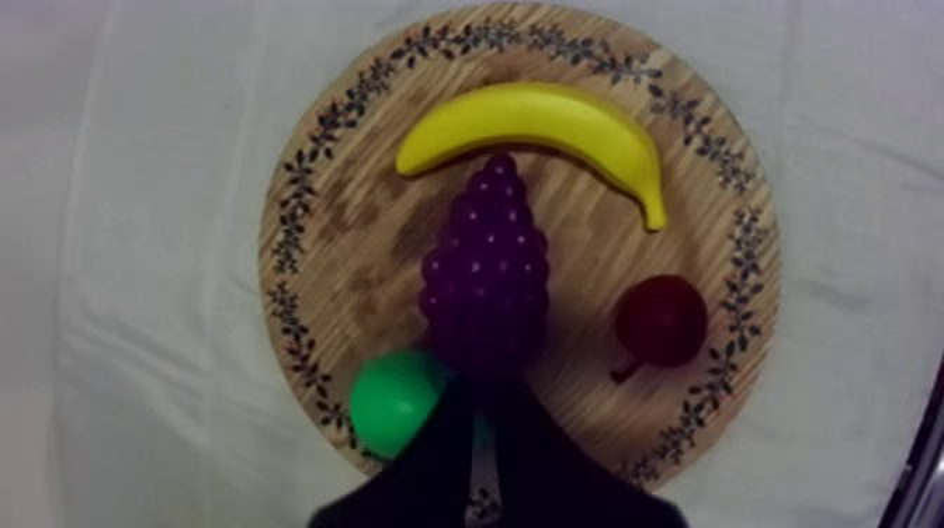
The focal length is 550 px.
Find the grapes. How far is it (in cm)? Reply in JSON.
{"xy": [486, 274], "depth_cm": 27.3}
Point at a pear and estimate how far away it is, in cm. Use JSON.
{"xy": [398, 402], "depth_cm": 27.7}
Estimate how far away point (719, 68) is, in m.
0.286
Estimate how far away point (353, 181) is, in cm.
33.7
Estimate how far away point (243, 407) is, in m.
0.377
